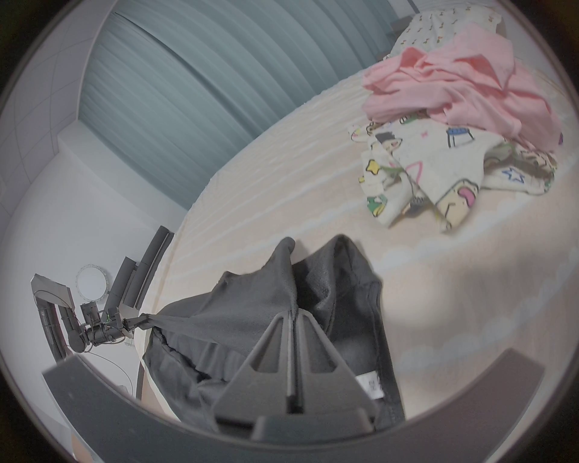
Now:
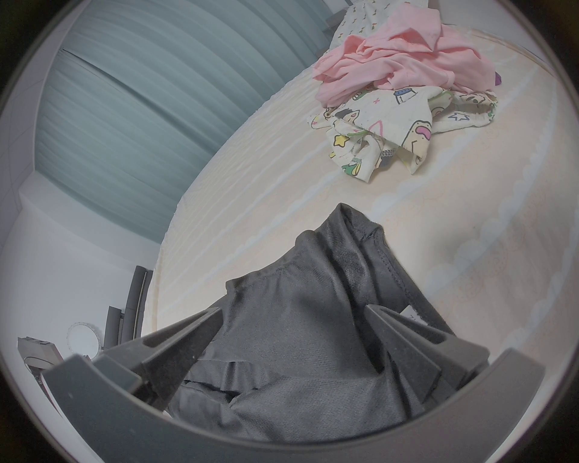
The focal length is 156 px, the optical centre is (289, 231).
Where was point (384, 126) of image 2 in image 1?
[424, 171]
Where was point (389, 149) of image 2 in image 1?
[422, 197]
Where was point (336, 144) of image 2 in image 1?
[368, 169]
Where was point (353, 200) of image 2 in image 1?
[366, 241]
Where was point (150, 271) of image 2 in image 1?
[172, 234]
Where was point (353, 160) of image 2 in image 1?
[380, 197]
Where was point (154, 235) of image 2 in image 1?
[183, 201]
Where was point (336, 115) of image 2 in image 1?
[376, 136]
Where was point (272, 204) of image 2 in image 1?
[289, 214]
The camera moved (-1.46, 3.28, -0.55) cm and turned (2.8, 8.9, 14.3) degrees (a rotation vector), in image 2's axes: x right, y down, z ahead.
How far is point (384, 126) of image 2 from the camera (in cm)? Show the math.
Match in image 1: (424, 171)
Lens distortion: too large to triangulate
Estimated depth ≈ 10.9 cm
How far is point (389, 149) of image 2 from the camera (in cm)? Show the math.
Match in image 1: (422, 197)
Lens distortion: too large to triangulate
Estimated depth ≈ 12.6 cm
